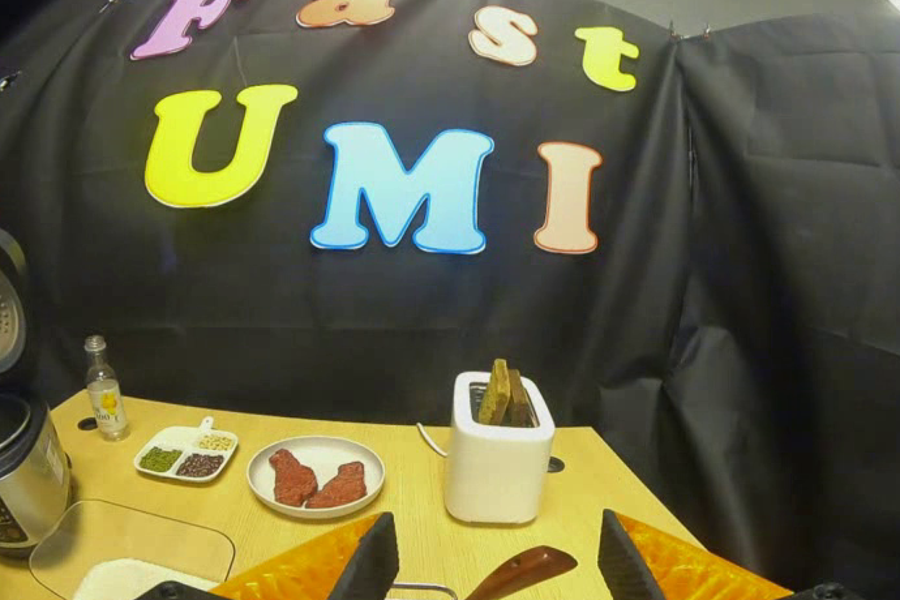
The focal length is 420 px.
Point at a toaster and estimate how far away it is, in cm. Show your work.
Pixel: (497, 455)
Edges: (449, 444), (549, 453)
Apparent span = √((549 - 449)² + (453 - 444)²) = 100 px
Actual span ≈ 11.8 cm
Depth = focal length × actual span / apparent span = 420 × 11.8 / 100 = 49.6 cm
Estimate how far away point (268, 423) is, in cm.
68.7
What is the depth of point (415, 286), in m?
0.855
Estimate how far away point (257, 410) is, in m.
0.797
